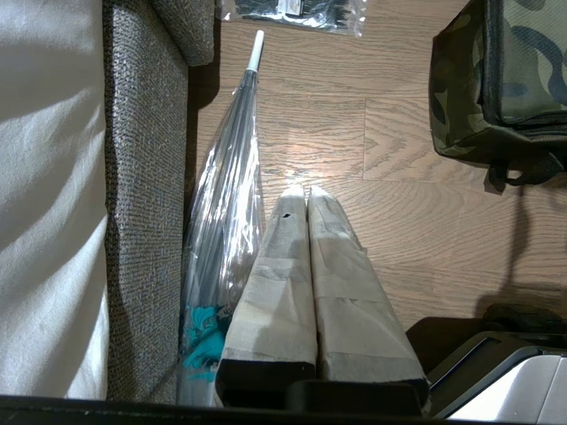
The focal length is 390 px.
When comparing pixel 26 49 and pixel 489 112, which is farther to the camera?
pixel 489 112

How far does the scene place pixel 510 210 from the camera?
24.62 inches

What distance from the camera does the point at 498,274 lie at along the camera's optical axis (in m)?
0.62

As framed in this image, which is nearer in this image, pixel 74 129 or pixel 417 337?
pixel 74 129

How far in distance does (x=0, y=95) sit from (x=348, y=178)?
510 millimetres

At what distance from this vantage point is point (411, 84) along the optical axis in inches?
24.92

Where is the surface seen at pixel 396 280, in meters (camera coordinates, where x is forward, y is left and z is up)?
(0.617, -0.178, -0.109)

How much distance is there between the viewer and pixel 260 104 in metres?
0.63

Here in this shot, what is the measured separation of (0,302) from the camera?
17.3cm

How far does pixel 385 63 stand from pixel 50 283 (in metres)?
0.59

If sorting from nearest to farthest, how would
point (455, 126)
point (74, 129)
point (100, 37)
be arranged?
point (74, 129) → point (100, 37) → point (455, 126)

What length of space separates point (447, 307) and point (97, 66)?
22.98 inches

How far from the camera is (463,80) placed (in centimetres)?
53.3

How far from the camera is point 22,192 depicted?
0.18 meters

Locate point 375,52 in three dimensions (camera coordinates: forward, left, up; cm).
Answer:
(63.4, -14.8, 26.1)

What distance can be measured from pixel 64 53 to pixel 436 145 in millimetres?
548

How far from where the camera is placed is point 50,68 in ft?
0.67

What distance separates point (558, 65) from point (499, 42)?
0.07m

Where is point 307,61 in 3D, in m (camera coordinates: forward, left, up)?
(0.631, -0.038, 0.246)

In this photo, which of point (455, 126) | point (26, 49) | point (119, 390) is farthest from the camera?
point (455, 126)

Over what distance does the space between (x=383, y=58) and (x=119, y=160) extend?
0.49 m

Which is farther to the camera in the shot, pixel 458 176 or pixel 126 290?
pixel 458 176

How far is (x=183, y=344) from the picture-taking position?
52.0 centimetres
